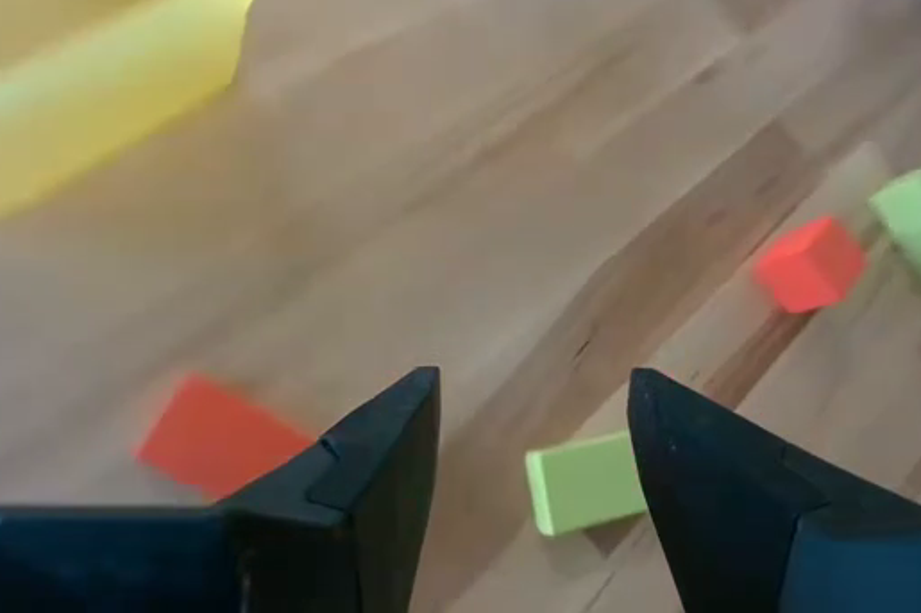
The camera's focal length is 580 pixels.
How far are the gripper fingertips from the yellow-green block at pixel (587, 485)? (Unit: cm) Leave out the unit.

11.7

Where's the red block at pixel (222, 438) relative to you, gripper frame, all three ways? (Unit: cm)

left by 9.3, down by 4.6, forward by 5.5

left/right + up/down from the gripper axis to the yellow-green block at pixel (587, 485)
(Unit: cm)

right by 2.5, down by 8.2

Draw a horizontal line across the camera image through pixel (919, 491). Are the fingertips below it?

no

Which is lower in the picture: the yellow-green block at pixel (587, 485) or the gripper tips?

the yellow-green block at pixel (587, 485)

